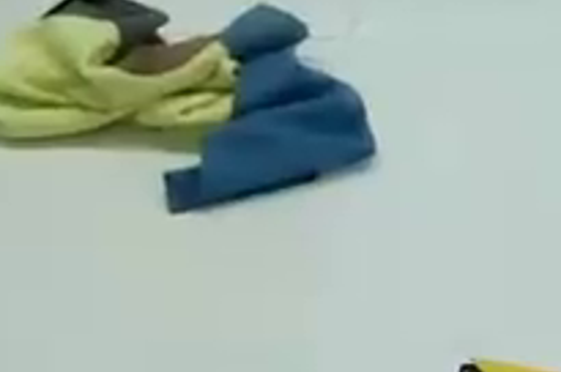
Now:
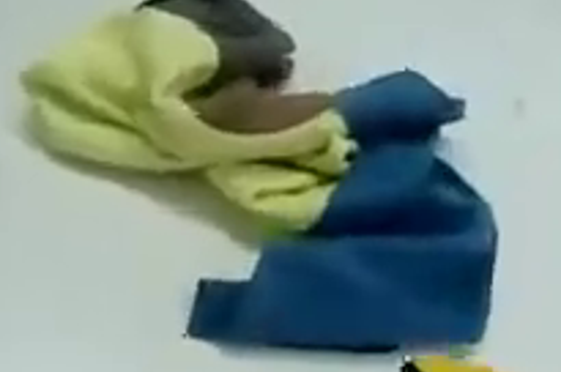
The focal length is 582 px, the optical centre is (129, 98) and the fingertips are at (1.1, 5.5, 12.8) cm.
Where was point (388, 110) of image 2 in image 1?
[255, 33]
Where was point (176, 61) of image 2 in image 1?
[88, 43]
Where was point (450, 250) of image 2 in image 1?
[332, 105]
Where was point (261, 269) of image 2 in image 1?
[206, 151]
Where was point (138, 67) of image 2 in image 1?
[58, 58]
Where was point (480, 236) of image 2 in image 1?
[350, 96]
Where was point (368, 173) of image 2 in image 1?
[254, 77]
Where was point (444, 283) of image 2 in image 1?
[335, 123]
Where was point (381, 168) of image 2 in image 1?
[262, 72]
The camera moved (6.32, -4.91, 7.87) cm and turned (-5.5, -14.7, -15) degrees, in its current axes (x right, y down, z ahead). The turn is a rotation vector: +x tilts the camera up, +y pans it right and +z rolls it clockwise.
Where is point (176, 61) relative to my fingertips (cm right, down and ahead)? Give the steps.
Same point in image 1: (88, 43)
Lens distortion: small
With the camera's turn undone = (88, 43) rotated by (5.5, 14.7, 15) degrees = (261, -4)
Shift in x = 261 - 176 = 85 px
Pixels from centre = 261 - 129 = 132 px
Depth = (focal length · move right - pixels from centre · move ahead) / shift = (582 · 6.32 - 132 · 7.87) / 85 = (3678.24 - 1038.84) / 85 = 2639.4 / 85 = 31.1 cm
Right of the camera = (x - centre x) · depth / focal length = (176 - 129) · 31.1 / 582 = 2.5 cm
Down from the camera = (y - centre y) · depth / focal length = (61 - 98) · 31.1 / 582 = -2.0 cm
Offset = (right, down, depth) - fingertips = (2.5, -2.0, 31.1) - (1.1, 5.5, 12.8) = (1.4, -7.5, 18.3) cm
Is that point where the fingertips would close? no
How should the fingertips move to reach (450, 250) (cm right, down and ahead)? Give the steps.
Same point in image 1: (332, 105)
Lens distortion: too large to triangulate
Depth by eye ≈ 21.4 cm
Right of the camera ≈ 13.6 cm
Down from the camera ≈ 6.4 cm
Offset = (right, down, depth) - fingertips = (13.6, 6.4, 21.4) - (1.1, 5.5, 12.8) = (12.5, 0.9, 8.6) cm
Is that point where the fingertips would close? no
